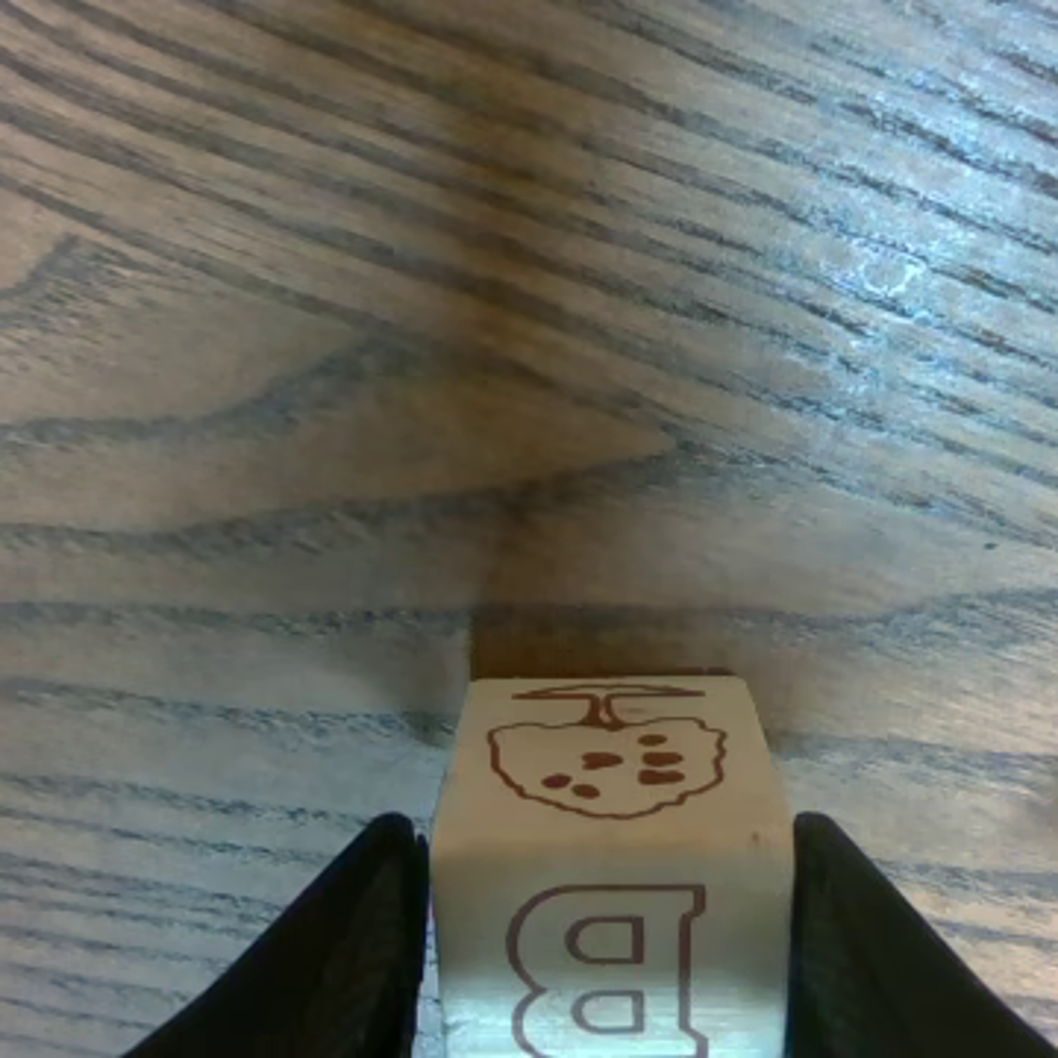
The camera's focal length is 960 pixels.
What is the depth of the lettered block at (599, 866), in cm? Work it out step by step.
Real size ≈ 3.1 cm
Edge pixels: (433, 866), (792, 866)
Size in the image = 792 - 433 = 359 px
Distance = focal length × real size / size in the image = 960 × 3.1 / 359 = 8.3 cm
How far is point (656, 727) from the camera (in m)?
0.10
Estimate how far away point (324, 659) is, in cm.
10.7
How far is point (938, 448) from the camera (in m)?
0.10
